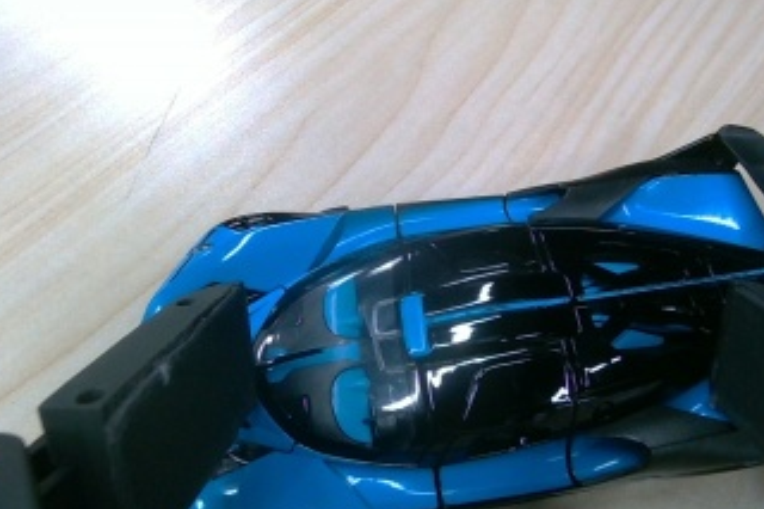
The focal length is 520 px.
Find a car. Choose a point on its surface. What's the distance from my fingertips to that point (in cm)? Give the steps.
Where the fingertips would meet: at (476, 307), depth ~ 11.4 cm
Car: at (483, 328), depth ~ 9.2 cm
Forward = object depth - fingertip depth = 9.2 - 11.4 = -2.2 cm
Right of the fingertips ~ -0.1 cm
Down from the fingertips ~ 0.2 cm
Distance = sqrt(forward**2 + right**2 + down**2) = sqrt((-2.2)**2 + (-0.1)**2 + 0.2**2) = 2.2 cm
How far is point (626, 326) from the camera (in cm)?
9.6
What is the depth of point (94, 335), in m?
0.126
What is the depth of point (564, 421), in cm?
9.2
